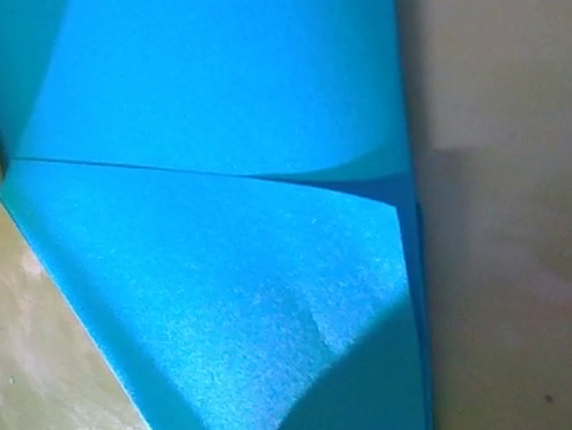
What distance is the spot at pixel <219, 155> from the camera at (cm)? Reply in plain English.
Answer: Looking through the camera, the spot at pixel <219, 155> is about 8.2 centimetres away.
Let me know the depth of the spot at pixel <163, 211>. Use cm. Reply in plain English.
Answer: The depth of the spot at pixel <163, 211> is 9.2 centimetres.
dist the spot at pixel <492, 344> to the spot at pixel <163, 211> (cm)? Reply in plain English.
Answer: distance from the spot at pixel <492, 344> to the spot at pixel <163, 211> is roughly 5.0 centimetres
What's the distance from my viewpoint to the spot at pixel <380, 114> (cm)? Reply in plain English.
Answer: The estimated depth of the spot at pixel <380, 114> from the camera is 6.7 centimetres.
Work out how far the spot at pixel <492, 344> is from the camera's viewpoint. Use cm. Reply in plain English.
Answer: The spot at pixel <492, 344> has a depth from the camera of 6.6 centimetres.
how far away is the spot at pixel <363, 240> from the camera in this shot
Use cm. Reply in plain English.
Answer: The distance from the camera to the spot at pixel <363, 240> is 7.2 centimetres.
depth from camera for the spot at pixel <520, 274>
Use cm. Reply in plain English.
Answer: The range from the camera to the spot at pixel <520, 274> is 6.3 centimetres.
Where along the depth axis is the spot at pixel <303, 111>, counting from the camera (cm)? Reply in plain English.
Answer: The photo places the spot at pixel <303, 111> at a depth of 7.3 centimetres.
